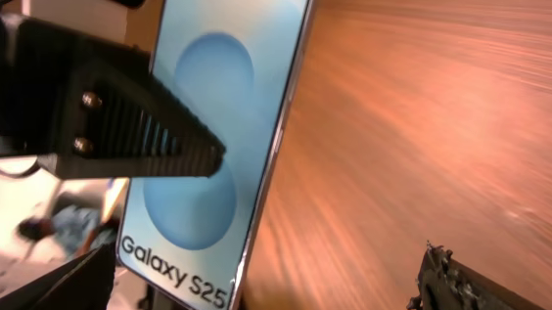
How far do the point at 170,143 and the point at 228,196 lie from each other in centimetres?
3.1

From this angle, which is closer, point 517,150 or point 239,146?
point 239,146

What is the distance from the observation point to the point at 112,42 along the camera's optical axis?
0.464 feet

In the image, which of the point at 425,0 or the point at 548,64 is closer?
the point at 548,64

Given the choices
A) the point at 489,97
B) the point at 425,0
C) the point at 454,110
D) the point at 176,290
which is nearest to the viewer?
the point at 176,290

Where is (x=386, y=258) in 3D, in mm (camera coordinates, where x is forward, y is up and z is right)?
(347, -112, 119)

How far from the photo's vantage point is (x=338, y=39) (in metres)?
0.553

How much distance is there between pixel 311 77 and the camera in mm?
577

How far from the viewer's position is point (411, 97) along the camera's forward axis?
0.391 meters

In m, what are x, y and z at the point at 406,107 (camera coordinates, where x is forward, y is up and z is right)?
(0.391, 0.059, 0.160)

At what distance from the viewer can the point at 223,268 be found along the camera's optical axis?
132 millimetres

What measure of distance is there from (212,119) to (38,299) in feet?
0.261

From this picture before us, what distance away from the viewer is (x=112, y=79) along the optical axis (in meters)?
0.121

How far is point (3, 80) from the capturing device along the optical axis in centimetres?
11.7

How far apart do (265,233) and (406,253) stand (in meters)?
0.253

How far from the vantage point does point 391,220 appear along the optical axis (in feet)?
1.175

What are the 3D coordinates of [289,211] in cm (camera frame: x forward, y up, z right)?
(50.2, -8.9, 2.0)

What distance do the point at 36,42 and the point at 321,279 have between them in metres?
0.384

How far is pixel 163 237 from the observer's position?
0.142 meters

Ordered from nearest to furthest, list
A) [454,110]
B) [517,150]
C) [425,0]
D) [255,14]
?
[255,14], [517,150], [454,110], [425,0]

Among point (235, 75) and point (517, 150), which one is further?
point (517, 150)

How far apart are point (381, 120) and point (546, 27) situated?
0.181 metres

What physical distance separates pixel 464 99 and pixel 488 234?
141 mm
